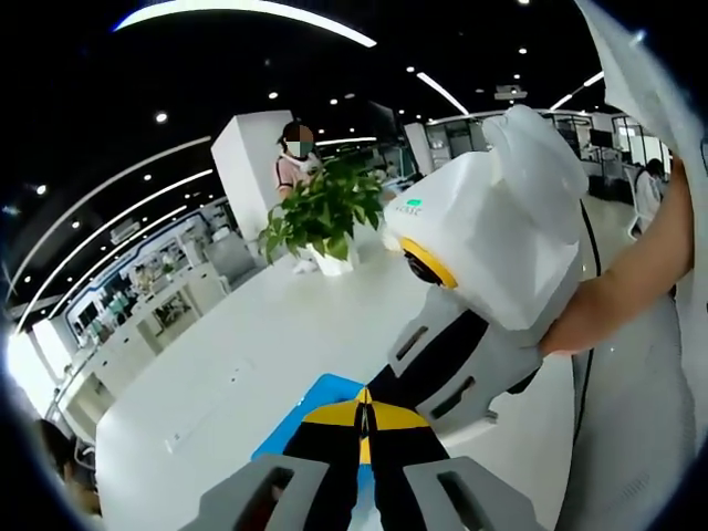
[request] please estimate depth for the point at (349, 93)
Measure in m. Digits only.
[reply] 3.176
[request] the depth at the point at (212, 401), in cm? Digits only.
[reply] 37.6
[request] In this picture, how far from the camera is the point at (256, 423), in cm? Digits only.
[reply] 31.1
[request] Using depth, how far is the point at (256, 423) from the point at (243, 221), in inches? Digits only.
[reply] 129.7
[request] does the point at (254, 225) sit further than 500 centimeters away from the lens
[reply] No.
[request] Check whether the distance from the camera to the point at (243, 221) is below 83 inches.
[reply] No.
